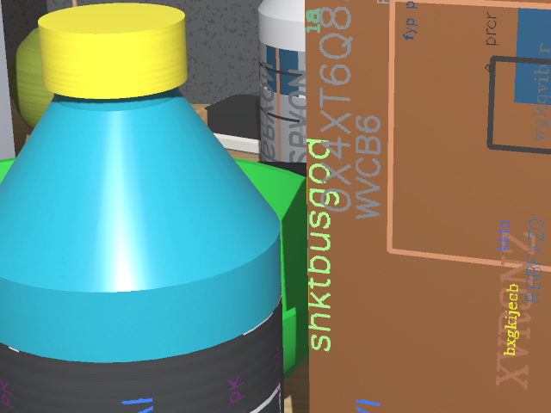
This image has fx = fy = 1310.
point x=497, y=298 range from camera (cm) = 27
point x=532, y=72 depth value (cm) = 25
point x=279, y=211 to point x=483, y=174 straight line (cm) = 22
